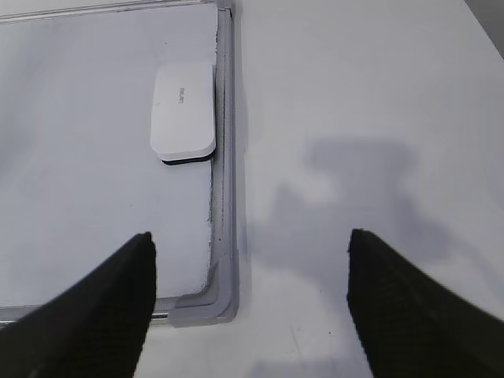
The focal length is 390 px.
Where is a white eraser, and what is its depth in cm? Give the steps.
Pixel: (183, 122)
Endpoints: (152, 113), (213, 112)
Apparent span = sqrt((213 - 152)^2 + (113 - 112)^2) = 61 px
Physical span ≈ 6.1 cm
Distance = focal length * physical span / apparent span = 390 * 6.1 / 61 = 39.0 cm
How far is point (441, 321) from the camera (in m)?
0.07
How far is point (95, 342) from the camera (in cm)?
7.8
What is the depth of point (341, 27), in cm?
49.9
